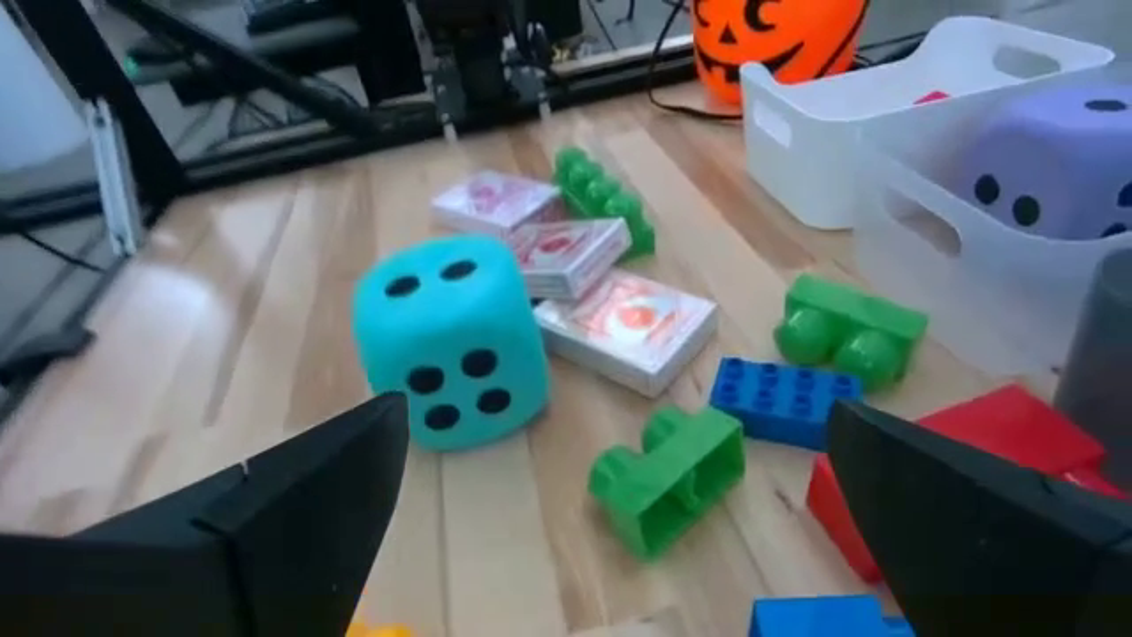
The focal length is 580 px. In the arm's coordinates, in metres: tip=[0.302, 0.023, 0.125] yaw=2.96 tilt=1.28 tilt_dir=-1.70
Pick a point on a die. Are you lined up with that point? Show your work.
Die: pixel (443, 342)
Going straight down, the gripper lands: below the picture
Gap right in the picture ≈ -0.077 m
Gap up in the picture ≈ 0.118 m
Picture right, in the arm's axes = (cos(yaw), sin(yaw)) = (cos(2.96), sin(2.96)) = (-0.984, 0.181)
Picture up, in the arm's axes = (-sin(yaw), cos(yaw)) = (-0.181, -0.984)
Move = gap right × picture right + gap up × picture up = -0.077 × (-0.984, 0.181) + 0.118 × (-0.181, -0.984) = (0.054, -0.130) m
Goal = tip + move = (0.302, 0.023) + (0.054, -0.130) = (0.356, -0.107) m
Distance to move = √(0.054² + (-0.130)²) = 0.141 m
Lined up (within 0.02 m)? 0.141 ≥ 0.02, so no
